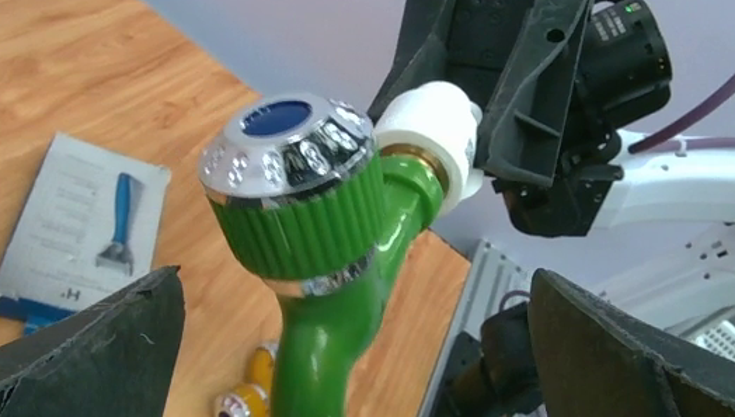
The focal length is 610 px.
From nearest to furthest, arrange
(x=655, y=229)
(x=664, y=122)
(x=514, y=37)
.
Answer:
(x=514, y=37) < (x=664, y=122) < (x=655, y=229)

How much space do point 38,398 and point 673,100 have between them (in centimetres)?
78.6

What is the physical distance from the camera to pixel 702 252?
52.0 cm

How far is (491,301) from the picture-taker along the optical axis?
0.831 m

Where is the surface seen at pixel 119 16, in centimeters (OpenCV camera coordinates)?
(-33.0, -25.6, 80.0)

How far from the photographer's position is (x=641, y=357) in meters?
0.094

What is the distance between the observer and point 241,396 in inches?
19.58

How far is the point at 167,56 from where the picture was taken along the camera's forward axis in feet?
2.619

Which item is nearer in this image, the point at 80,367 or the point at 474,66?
the point at 80,367

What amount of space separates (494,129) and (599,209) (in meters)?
0.225

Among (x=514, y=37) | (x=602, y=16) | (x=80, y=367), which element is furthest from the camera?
(x=602, y=16)

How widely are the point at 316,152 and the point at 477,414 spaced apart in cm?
57.8

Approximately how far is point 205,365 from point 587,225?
34.5 centimetres

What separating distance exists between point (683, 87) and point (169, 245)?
0.614m

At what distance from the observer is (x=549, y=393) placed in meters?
0.131

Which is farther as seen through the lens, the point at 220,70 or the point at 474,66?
the point at 220,70

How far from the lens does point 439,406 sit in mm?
648

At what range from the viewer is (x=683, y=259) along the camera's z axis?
0.529 m

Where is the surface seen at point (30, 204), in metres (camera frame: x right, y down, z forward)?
(-0.287, -0.004, 0.509)

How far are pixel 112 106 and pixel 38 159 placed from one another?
12.9 cm

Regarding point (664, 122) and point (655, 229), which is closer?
point (664, 122)

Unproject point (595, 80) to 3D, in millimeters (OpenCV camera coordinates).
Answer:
(131, -74, 350)

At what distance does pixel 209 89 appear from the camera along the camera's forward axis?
804mm
